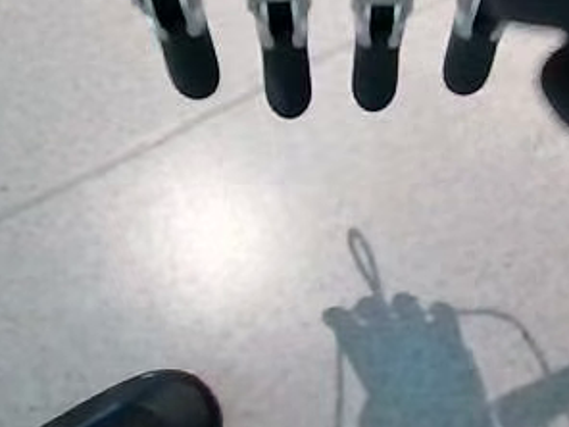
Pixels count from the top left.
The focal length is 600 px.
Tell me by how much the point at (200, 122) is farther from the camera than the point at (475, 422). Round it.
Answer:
Just about 8 cm.
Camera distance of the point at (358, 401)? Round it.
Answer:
It's roughly 38 cm from the lens.
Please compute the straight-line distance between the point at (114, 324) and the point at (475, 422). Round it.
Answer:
Somewhere around 25 cm.
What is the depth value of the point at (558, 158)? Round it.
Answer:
About 44 cm from the camera.
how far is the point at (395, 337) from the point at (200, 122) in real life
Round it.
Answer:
Best guess: 20 cm.
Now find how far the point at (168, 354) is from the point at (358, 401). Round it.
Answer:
Estimated: 13 cm.
